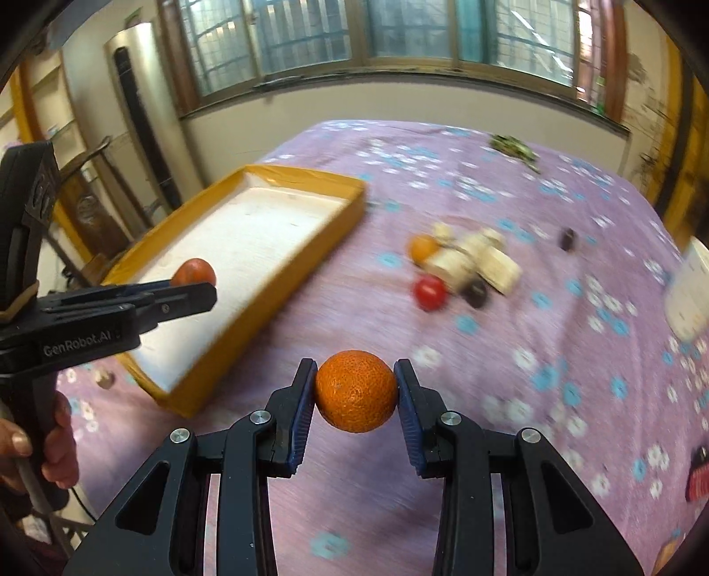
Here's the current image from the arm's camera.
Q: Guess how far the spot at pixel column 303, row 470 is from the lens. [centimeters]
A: The depth is 15.2 centimeters.
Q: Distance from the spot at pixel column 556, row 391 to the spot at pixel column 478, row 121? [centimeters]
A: Approximately 123.9 centimeters.
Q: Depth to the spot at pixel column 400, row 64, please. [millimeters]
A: Roughly 957 millimeters.
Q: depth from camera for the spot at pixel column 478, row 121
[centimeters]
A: Somewhere near 95.0 centimeters.
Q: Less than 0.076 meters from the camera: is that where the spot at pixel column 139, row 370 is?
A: no
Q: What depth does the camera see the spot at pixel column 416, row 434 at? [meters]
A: Roughly 0.074 meters.
